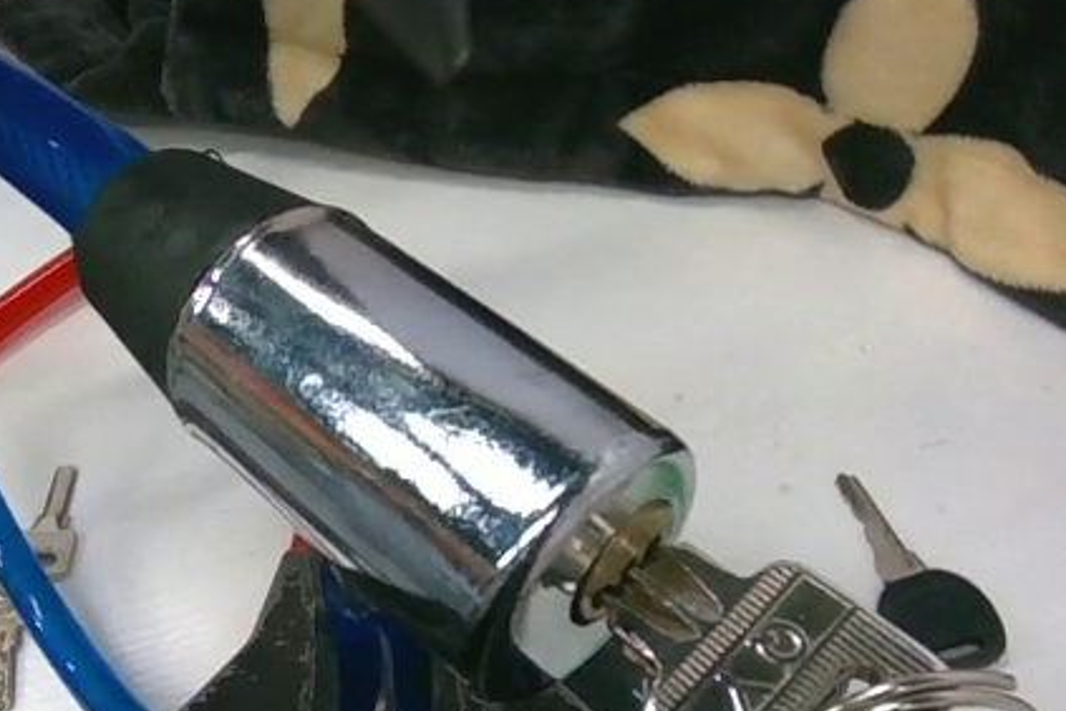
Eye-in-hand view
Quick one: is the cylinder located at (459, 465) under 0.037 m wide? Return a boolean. true
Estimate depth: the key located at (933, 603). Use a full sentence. The z-distance from the camera to the key located at (933, 603) is 26.7 cm.
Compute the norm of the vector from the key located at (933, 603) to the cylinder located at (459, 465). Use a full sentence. Between the key located at (933, 603) and the cylinder located at (459, 465), the distance is 22.6 cm.
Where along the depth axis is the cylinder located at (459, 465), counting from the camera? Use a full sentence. The distance from the camera to the cylinder located at (459, 465) is 8.3 cm.
